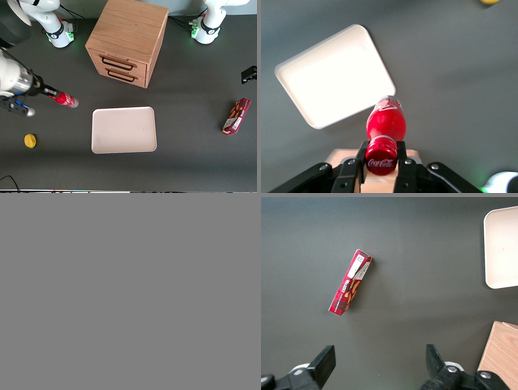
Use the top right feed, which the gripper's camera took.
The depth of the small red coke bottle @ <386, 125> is 16.3 cm.
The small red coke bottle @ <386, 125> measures 4.2 cm across.
